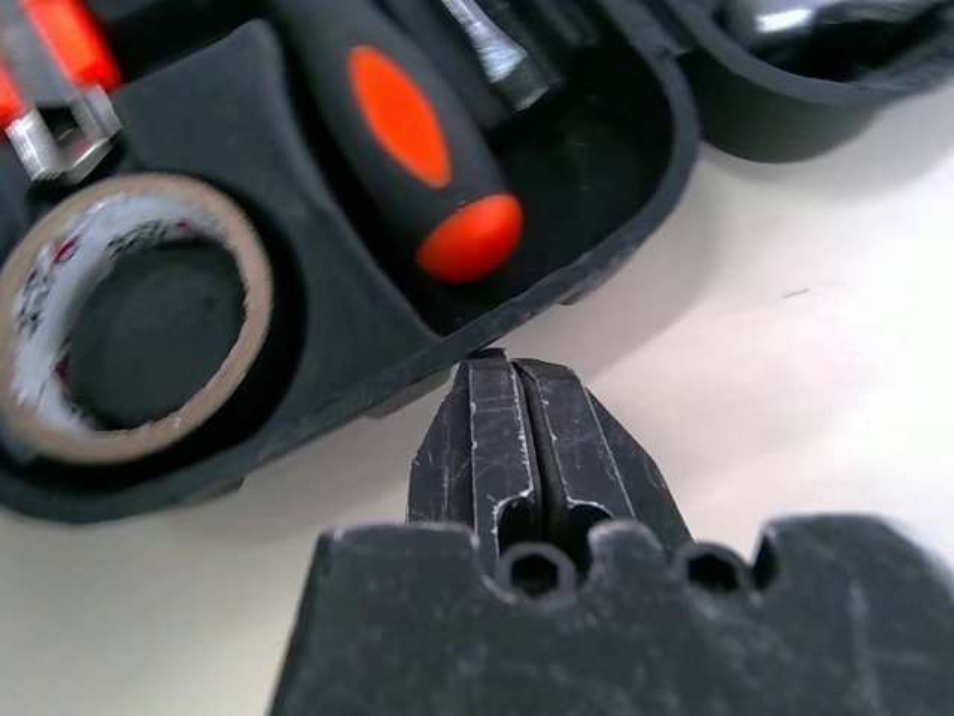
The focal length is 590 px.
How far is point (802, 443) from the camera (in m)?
0.123
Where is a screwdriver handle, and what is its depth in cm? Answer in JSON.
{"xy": [406, 133], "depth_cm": 11.5}
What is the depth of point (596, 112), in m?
0.137
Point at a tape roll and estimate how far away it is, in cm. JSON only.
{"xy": [127, 215], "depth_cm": 11.4}
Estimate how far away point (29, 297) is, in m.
0.113
